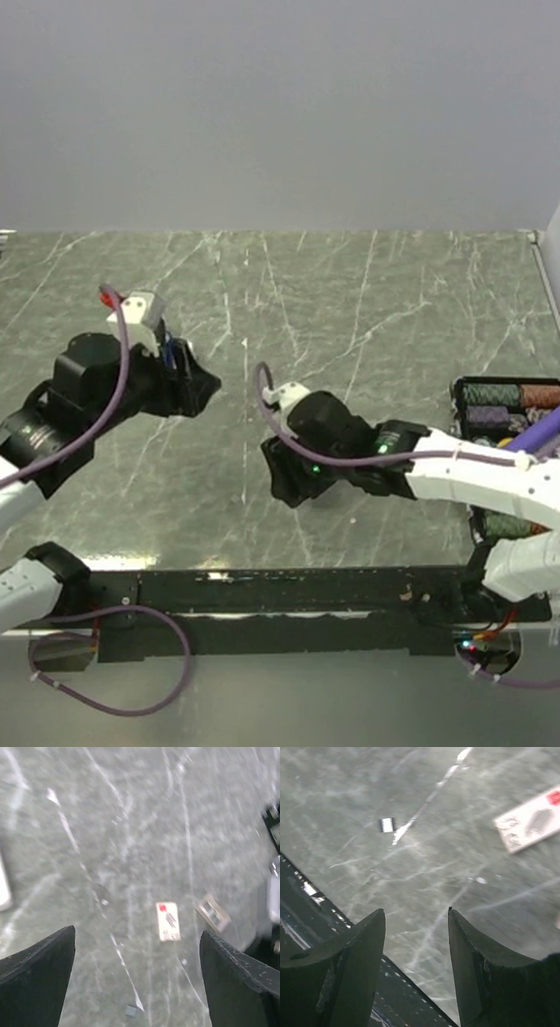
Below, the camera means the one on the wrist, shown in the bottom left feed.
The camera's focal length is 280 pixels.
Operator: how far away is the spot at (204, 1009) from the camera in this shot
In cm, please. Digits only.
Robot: 39.1
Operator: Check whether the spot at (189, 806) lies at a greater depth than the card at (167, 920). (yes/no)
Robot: yes
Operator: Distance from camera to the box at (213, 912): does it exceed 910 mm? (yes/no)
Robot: no
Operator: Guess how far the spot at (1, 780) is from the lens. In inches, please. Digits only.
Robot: 14.8
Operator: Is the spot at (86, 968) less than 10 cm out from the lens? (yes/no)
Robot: no
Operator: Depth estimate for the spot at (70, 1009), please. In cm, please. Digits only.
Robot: 32.9
